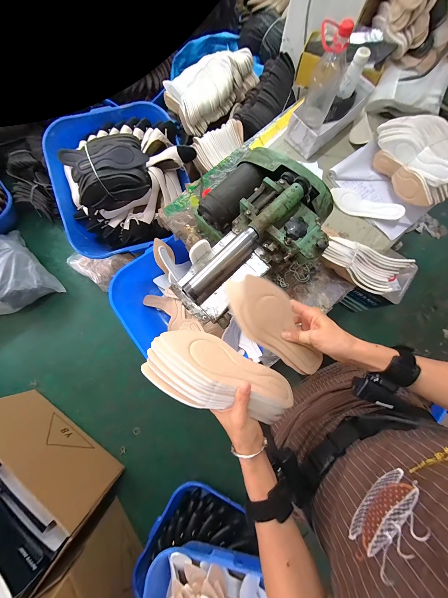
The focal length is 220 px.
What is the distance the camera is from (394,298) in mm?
1012

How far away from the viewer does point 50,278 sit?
1302 millimetres

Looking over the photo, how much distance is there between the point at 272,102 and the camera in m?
0.955

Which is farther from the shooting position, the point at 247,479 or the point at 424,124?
the point at 424,124

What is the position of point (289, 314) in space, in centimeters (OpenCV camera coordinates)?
(10.9, 2.5, 36.8)

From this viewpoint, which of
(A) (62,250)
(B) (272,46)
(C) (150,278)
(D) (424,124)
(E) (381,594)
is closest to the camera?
(E) (381,594)

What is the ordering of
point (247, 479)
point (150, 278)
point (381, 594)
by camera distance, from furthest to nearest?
1. point (150, 278)
2. point (247, 479)
3. point (381, 594)

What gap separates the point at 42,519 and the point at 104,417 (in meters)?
0.507

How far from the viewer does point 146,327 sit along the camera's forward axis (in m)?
0.890

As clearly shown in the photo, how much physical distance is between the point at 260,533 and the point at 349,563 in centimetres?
12.6

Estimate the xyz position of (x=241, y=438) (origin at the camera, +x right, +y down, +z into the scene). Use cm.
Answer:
(2.4, 19.2, 30.3)

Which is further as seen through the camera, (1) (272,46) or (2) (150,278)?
(1) (272,46)

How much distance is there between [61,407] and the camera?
4.071 feet

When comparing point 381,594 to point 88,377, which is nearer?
point 381,594

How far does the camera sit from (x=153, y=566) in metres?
0.793

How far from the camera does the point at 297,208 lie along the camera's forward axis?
483mm

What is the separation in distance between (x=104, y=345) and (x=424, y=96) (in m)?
1.851

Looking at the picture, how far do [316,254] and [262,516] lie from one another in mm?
439

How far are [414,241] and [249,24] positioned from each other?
158.3 centimetres

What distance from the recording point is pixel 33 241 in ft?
4.760

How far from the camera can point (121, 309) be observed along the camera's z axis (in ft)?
2.752

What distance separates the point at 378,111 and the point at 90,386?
1.894m

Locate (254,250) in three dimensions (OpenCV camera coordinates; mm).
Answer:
(65, -103, 470)
